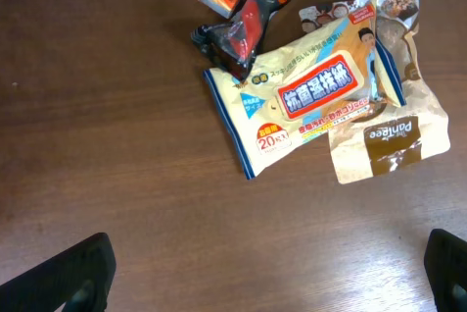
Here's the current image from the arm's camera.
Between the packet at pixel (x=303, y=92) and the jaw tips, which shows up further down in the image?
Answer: the jaw tips
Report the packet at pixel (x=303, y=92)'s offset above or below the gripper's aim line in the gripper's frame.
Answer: down 4.2 cm
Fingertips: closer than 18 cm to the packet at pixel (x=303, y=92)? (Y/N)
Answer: N
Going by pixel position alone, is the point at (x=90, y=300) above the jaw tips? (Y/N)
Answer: N
